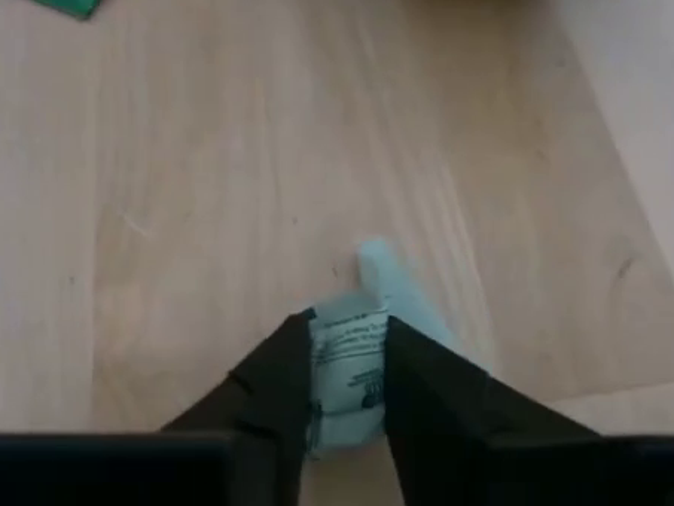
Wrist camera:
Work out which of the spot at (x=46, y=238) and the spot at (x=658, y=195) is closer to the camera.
The spot at (x=46, y=238) sits closer.
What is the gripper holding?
It is holding a small pale packet with dark printing on it.
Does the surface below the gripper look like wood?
Yes, it does.
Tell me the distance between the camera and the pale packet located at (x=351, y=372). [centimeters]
Somewhere near 9.5 cm.
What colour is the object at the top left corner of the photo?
It is green.
